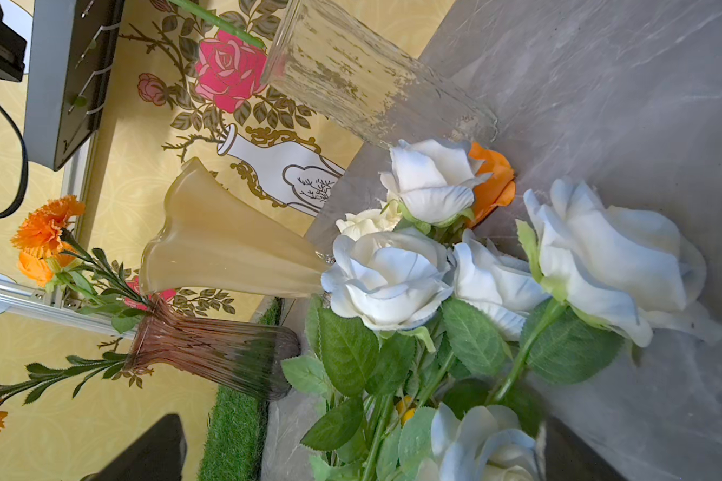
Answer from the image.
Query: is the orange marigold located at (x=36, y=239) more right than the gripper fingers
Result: no
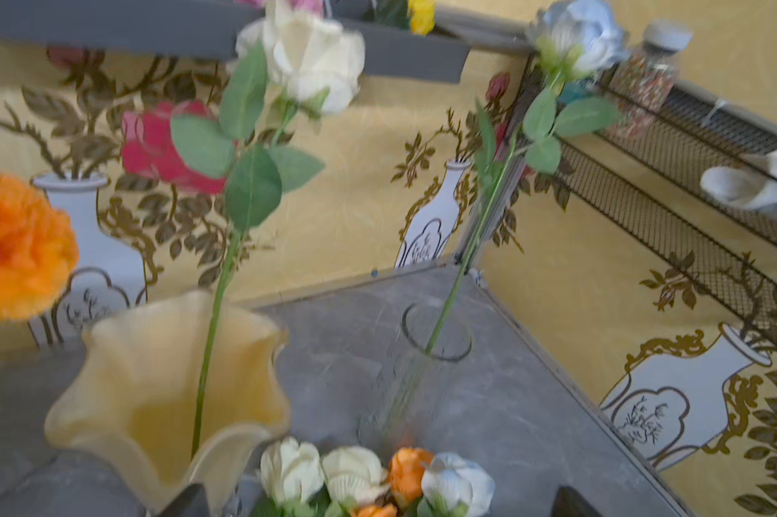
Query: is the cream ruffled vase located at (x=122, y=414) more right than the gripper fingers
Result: no
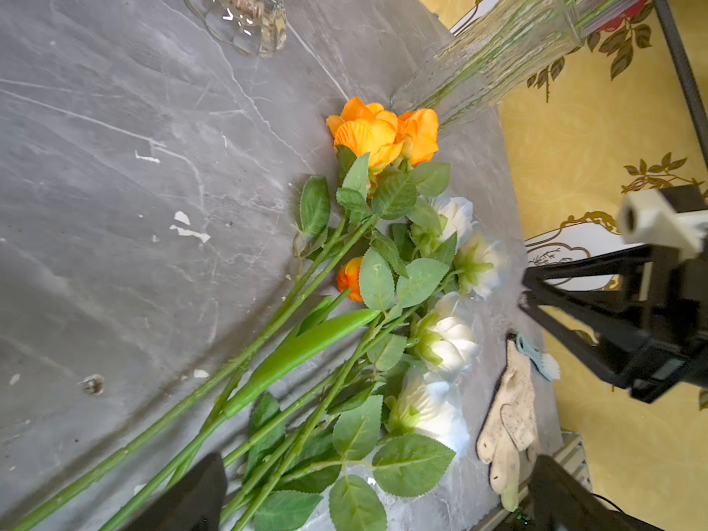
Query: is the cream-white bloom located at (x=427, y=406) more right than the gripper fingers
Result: yes
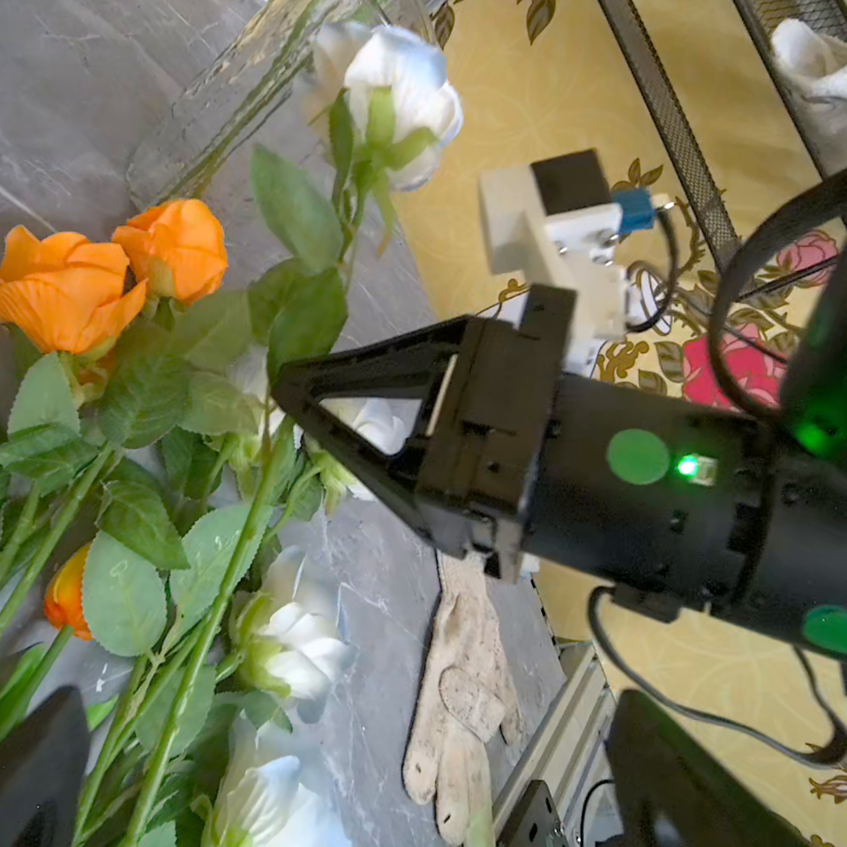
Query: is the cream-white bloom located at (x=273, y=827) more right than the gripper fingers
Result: no
